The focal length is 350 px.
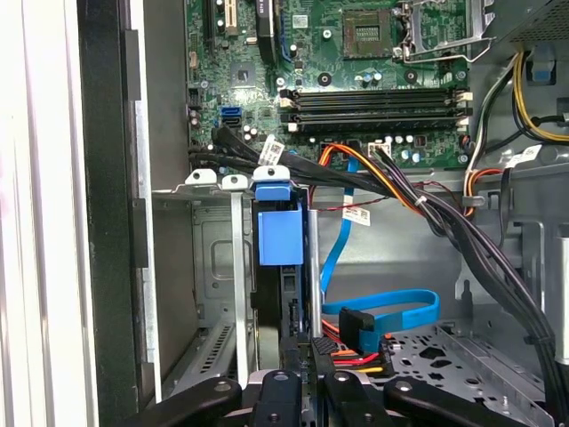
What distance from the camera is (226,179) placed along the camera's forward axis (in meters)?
0.170

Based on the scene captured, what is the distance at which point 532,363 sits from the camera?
0.240 m

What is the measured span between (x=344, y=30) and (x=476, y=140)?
14.9 centimetres

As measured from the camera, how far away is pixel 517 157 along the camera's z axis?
243mm

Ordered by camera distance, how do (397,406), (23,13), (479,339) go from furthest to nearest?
1. (23,13)
2. (479,339)
3. (397,406)

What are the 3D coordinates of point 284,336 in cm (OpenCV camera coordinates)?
(0.1, 5.9, 17.6)

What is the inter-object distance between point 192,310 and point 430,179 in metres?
0.241

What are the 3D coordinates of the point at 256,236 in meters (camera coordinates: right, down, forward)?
(-0.013, 0.008, 0.171)

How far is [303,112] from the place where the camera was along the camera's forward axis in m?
0.303

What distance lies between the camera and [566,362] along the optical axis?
0.166 metres

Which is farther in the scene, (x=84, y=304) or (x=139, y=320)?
(x=84, y=304)

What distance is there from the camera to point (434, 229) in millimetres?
258

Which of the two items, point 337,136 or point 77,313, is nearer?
point 337,136

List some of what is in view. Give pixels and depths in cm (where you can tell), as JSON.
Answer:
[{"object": "blue data cable", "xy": [391, 311]}, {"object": "disk", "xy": [277, 235], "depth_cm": 17.1}]

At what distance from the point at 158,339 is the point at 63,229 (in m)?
0.232

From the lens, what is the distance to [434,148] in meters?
0.309

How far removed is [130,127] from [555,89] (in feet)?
1.180

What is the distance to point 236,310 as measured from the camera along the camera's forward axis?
0.578ft
